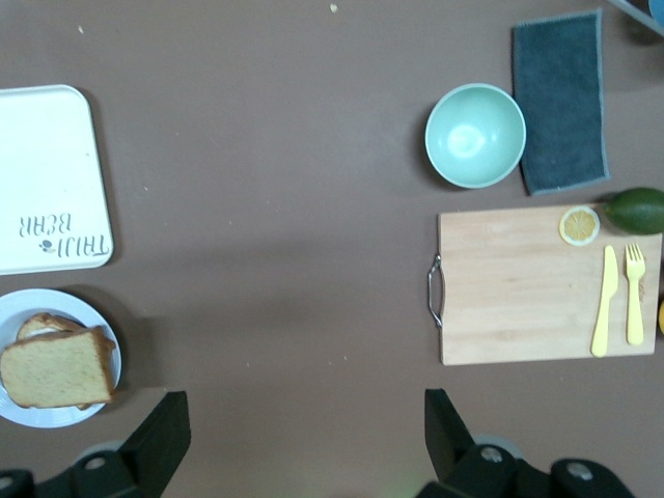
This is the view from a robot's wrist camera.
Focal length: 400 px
Which way, left or right, should you tell someone standing in front of the camera and facing it to turn so the lemon slice at (579, 223) is straight ahead?
A. left
B. right
A. left
Does the yellow knife at (609, 284) lie within pixel columns width / 2 to width?
A. yes
B. no
A. yes
